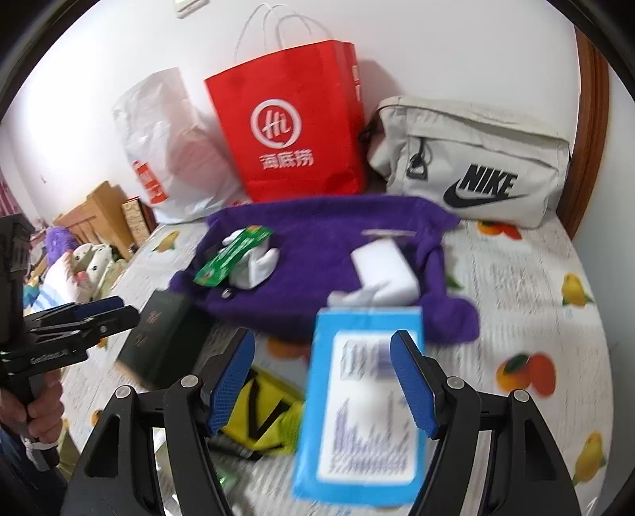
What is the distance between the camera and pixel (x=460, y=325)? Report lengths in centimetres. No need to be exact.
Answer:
Approximately 21 centimetres.
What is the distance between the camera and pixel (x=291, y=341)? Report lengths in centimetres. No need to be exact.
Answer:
Approximately 25 centimetres.
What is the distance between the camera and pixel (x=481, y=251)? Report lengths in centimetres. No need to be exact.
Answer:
Approximately 29 centimetres.
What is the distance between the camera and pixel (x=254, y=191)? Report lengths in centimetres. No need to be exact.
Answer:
Approximately 45 centimetres.
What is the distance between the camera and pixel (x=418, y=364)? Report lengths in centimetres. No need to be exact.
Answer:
Approximately 9 centimetres.
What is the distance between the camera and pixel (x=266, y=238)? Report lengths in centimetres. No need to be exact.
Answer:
Approximately 34 centimetres.
